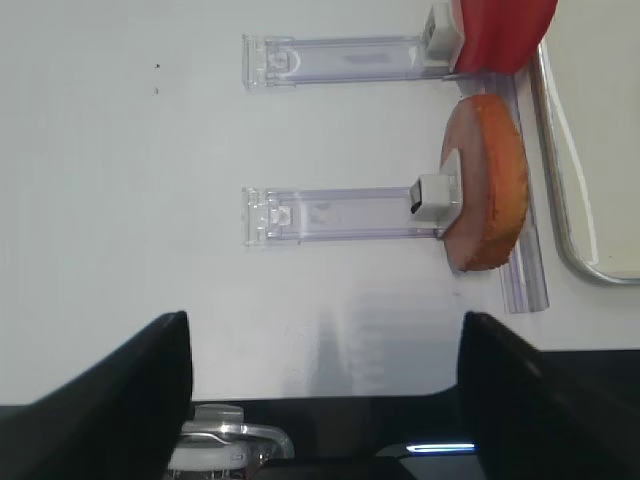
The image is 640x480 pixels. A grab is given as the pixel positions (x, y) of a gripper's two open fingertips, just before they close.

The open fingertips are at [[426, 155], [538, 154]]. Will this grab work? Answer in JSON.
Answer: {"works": true}

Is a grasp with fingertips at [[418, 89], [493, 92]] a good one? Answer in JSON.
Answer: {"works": false, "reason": "slips"}

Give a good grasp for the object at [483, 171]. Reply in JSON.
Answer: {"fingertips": [[415, 128], [561, 228]]}

